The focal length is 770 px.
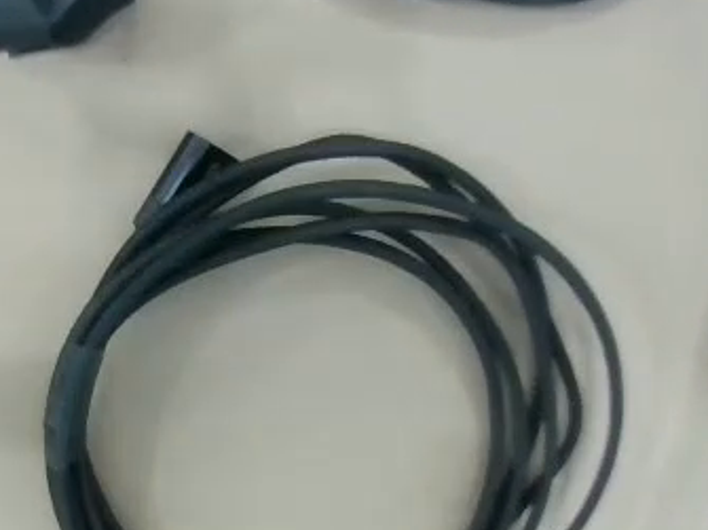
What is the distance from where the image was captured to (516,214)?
0.724 feet

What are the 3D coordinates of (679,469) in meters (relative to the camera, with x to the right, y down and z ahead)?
(0.112, 0.065, 0.239)

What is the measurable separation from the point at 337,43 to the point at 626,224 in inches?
3.93

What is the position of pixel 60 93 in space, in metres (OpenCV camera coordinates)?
(-0.081, -0.050, 0.203)

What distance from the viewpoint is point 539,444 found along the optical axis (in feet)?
0.76

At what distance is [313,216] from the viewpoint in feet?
0.67

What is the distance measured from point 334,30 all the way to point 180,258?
77 mm

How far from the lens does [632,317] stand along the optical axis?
0.751 feet

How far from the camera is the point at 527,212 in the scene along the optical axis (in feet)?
0.72

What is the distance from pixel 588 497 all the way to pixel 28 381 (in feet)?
0.57

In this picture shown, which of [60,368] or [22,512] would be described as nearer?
[60,368]

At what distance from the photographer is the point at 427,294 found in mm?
222

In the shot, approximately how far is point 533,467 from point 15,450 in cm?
16.3

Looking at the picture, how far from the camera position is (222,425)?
222 millimetres

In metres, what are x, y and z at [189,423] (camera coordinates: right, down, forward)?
(-0.048, 0.047, 0.221)

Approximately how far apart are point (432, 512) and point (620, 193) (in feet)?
0.37

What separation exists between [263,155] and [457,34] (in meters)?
0.07

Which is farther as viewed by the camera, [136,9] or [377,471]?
[377,471]

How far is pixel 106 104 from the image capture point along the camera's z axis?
0.20 meters

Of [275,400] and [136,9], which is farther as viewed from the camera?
[275,400]

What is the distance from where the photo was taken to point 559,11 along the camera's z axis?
213 mm
